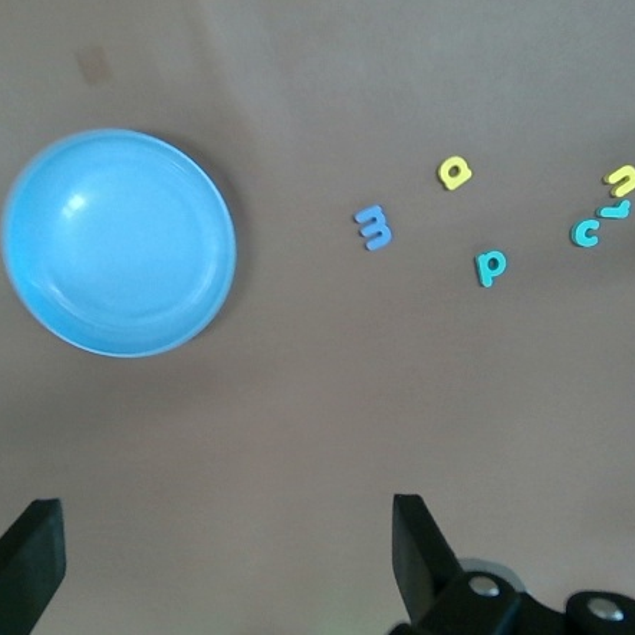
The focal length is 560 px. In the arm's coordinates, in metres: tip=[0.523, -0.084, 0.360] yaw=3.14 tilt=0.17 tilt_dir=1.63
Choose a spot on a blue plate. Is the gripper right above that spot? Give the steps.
Blue plate: pixel (119, 239)
Spot straight below the gripper: (250, 266)
Offset right in the image ≈ -0.115 m
Offset up in the image ≈ 0.028 m
Image right, in the arm's axes = (cos(yaw), sin(yaw)) = (cos(3.14), sin(3.14)) = (-1.000, 0.002)
Image up, in the arm's axes = (-sin(yaw), cos(yaw)) = (-0.002, -1.000)
Move = offset right × image right + offset up × image up = -0.115 × (-1.000, 0.002) + 0.028 × (-0.002, -1.000) = (0.115, -0.028) m
New position = tip + move = (0.523, -0.084) + (0.115, -0.028) = (0.638, -0.112) m
Distance to move = √(0.115² + (-0.028)²) = 0.118 m
Lined up (within 0.02 m)? 0.118 ≥ 0.02, so no
